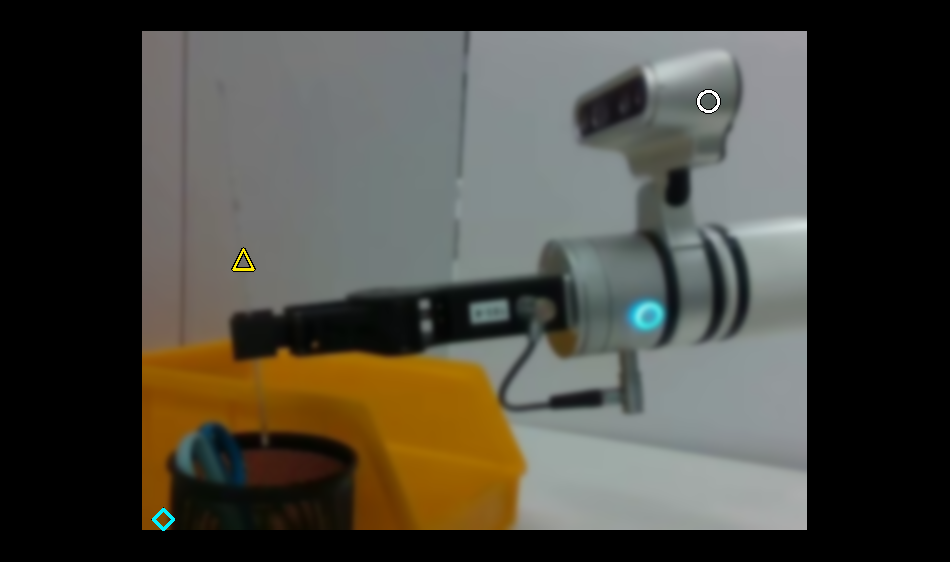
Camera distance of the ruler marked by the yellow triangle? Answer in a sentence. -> The ruler marked by the yellow triangle has a depth from the camera of 22.9 inches.
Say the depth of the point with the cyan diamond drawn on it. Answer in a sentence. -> The distance from the camera to the point with the cyan diamond drawn on it is 19.2 inches.
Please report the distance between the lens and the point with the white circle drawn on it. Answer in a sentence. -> The point with the white circle drawn on it appears at a camera distance of 14.3 inches.
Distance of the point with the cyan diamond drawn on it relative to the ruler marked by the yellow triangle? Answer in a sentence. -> Measured point to point, the ruler marked by the yellow triangle and the point with the cyan diamond drawn on it are 7.1 inches apart.
